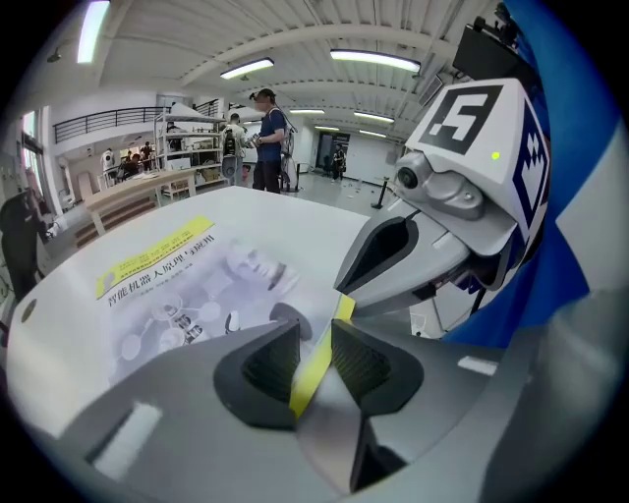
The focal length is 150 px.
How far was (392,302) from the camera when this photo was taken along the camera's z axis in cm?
8.6

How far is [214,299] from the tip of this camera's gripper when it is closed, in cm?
10.1

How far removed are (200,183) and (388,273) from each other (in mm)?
4414

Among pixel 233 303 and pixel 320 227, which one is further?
pixel 320 227

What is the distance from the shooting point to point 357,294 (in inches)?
4.00

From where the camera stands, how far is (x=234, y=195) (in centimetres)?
43.2

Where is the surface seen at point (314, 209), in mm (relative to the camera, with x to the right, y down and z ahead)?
(3, -105, 391)

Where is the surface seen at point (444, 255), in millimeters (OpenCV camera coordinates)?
(72, 4, 65)

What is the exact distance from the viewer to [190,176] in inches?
43.18

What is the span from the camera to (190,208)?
311mm

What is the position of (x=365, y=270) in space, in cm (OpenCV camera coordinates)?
(4.4, 1.9, 11.9)

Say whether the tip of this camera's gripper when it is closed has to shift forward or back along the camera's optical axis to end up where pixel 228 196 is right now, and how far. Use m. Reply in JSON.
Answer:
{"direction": "forward", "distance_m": 0.298}

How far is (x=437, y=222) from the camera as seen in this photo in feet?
0.247

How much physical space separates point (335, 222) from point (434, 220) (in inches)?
10.29

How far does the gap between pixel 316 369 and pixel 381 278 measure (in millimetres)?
86

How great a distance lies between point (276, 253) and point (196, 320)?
130mm

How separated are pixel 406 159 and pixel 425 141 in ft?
0.060

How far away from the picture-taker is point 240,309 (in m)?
0.119

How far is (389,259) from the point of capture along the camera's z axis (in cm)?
9.4

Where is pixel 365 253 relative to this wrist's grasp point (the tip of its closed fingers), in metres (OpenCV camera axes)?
(0.035, -0.049, 0.008)

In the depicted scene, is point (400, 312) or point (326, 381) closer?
point (326, 381)

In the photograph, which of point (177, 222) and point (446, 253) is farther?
point (177, 222)

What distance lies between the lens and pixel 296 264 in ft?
0.629

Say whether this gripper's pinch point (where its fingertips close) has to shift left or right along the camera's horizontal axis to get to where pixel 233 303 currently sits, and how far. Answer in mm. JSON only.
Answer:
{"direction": "left", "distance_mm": 82}

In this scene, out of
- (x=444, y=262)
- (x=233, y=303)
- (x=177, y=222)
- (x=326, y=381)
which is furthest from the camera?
(x=177, y=222)

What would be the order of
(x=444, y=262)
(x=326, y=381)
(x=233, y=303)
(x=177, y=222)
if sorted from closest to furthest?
1. (x=444, y=262)
2. (x=326, y=381)
3. (x=233, y=303)
4. (x=177, y=222)
